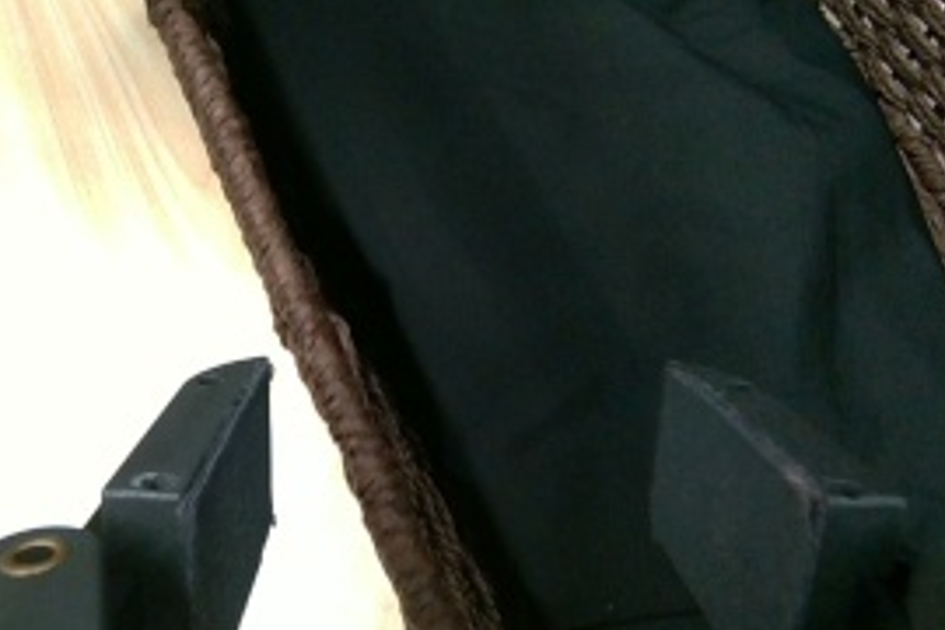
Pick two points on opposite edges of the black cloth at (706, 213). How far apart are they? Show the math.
Physical size ~ 19.0 cm
Edges: (373, 349), (889, 140)
Size in pixels = sqrt((889 - 373)**2 + (349 - 140)**2) = 557 px
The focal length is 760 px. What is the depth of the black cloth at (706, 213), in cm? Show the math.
Distance from the camera = focal length * physical size / size in pixels = 760 * 19.0 / 557 = 25.9 cm
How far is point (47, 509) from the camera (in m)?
0.26
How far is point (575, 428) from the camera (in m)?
0.22
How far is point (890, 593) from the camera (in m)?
0.07
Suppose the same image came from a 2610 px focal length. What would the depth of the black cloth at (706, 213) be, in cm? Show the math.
Distance from the camera = focal length * physical size / size in pixels = 2610 * 19.0 / 557 = 89.0 cm
